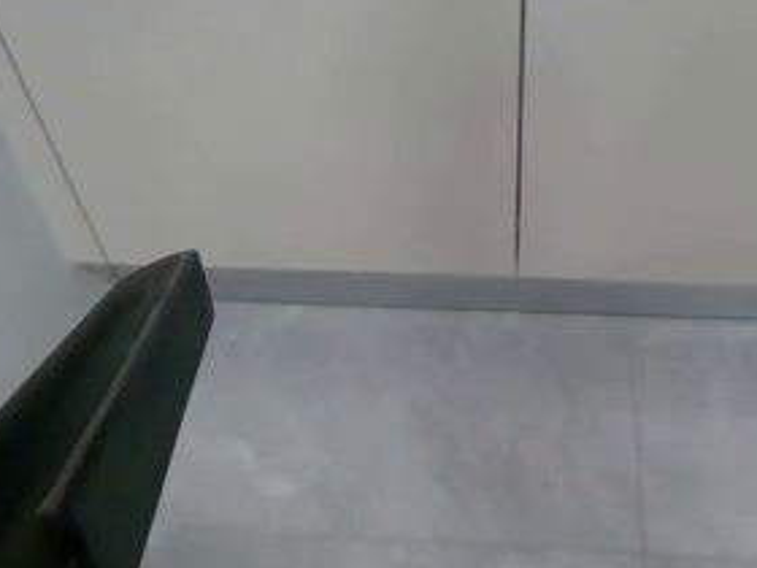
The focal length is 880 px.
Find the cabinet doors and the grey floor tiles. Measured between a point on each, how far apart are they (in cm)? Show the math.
Cabinet doors: at (260, 36), depth ~ 67.9 cm
Grey floor tiles: at (504, 490), depth ~ 86.3 cm
Gap across the image ~ 43.6 cm
Depth gap = 86.3 - 67.9 = 18.4 cm
Total distance = sqrt(gap across the image**2 + depth gap**2) = sqrt(43.6**2 + 18.4**2) = 47.3 cm
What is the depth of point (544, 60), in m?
0.685
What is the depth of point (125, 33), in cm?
68.2
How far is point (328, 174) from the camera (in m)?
0.786
